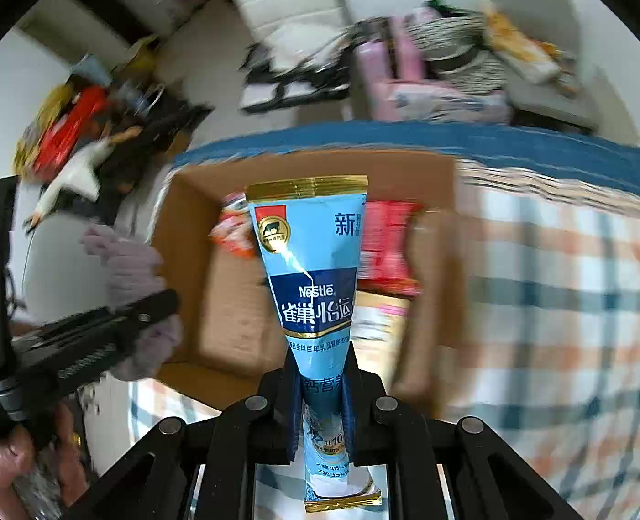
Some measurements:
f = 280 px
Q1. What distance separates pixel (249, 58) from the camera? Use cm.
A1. Roughly 89.5 cm

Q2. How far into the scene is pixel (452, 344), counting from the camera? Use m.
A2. Roughly 0.197 m

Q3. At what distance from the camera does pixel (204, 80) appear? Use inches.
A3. Roughly 70.1 in

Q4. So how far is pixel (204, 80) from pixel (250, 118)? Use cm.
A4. Roughly 86.4 cm

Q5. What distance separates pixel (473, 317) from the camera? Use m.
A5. Roughly 0.262 m

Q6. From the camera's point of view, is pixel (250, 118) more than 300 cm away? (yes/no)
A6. No

